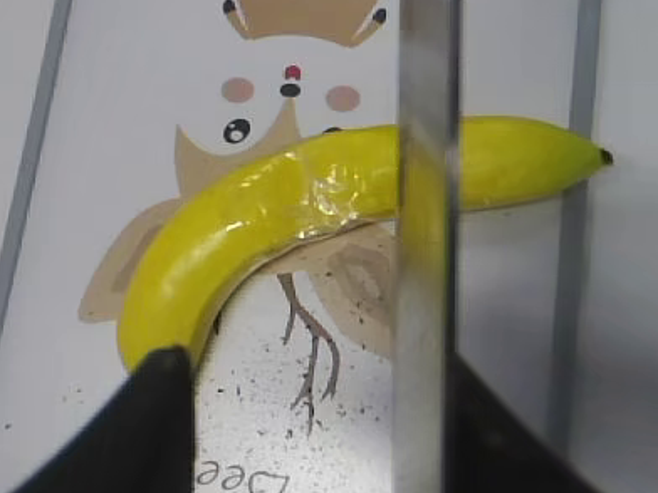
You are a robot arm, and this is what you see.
> how far left or right do the fingers have to go to be in line with the banana
0.012 metres to the right.
> So how far away from us is the banana in this picture?
a: 0.278 metres
b: 0.592 metres
c: 1.259 metres
d: 2.677 metres
a: 0.278 metres
